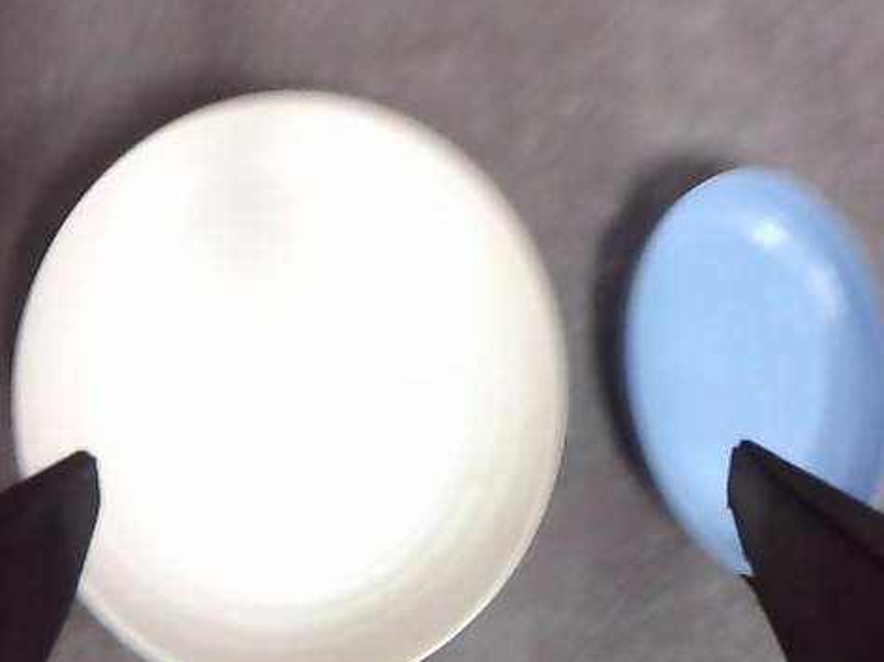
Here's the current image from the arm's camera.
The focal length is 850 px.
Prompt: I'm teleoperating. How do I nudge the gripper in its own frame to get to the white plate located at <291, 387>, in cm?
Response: left by 4.7 centimetres / down by 8.1 centimetres / forward by 17.2 centimetres

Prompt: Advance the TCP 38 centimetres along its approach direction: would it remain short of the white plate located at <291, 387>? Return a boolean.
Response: false

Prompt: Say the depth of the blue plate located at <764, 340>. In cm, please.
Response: ~44.8 centimetres

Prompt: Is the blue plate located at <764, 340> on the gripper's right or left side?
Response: right

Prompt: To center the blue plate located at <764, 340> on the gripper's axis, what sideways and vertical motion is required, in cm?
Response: right by 18.1 centimetres / down by 12.3 centimetres

